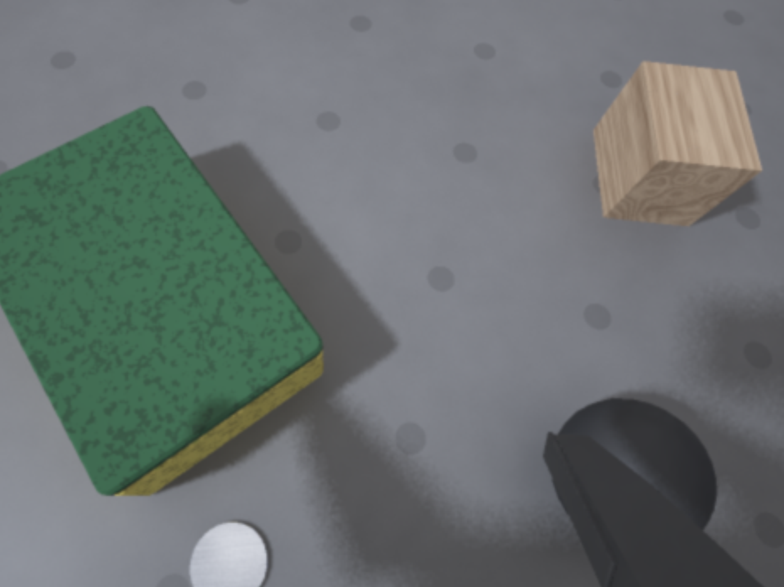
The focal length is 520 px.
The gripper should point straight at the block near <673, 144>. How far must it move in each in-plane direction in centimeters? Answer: It needs 12.4 cm right and 3.5 cm up.
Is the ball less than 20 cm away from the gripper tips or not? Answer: Yes
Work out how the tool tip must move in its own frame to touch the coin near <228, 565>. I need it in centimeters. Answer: It needs 2.2 cm left, 7.5 cm down and 3.2 cm forward.
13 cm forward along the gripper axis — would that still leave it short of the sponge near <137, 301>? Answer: No
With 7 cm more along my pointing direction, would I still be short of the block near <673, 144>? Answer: Yes
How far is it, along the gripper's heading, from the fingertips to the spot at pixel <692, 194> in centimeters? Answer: Something like 11.4 cm.
